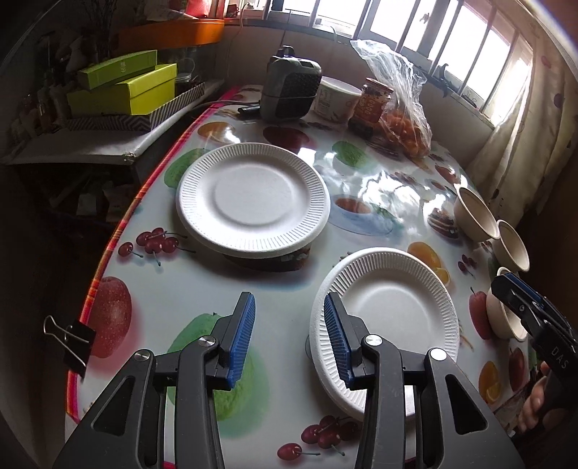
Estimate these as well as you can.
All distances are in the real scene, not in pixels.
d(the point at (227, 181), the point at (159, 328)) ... 18.2 centimeters
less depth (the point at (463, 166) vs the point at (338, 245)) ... the point at (338, 245)
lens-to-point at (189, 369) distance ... 6.1 centimeters
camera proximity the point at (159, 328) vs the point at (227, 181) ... the point at (159, 328)
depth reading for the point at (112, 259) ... 17.6 centimeters
